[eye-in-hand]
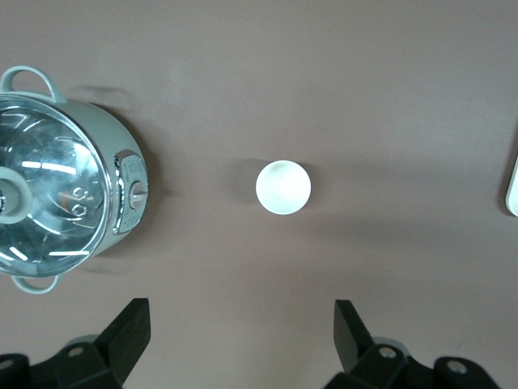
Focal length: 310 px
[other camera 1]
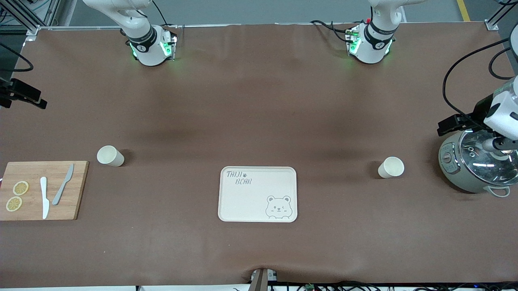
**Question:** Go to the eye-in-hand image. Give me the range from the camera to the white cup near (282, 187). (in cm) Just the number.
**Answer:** 46.2

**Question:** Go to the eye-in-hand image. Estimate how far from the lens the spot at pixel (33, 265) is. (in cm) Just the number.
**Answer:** 43.8

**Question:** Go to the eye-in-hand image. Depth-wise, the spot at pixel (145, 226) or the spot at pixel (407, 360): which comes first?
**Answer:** spot at pixel (407, 360)

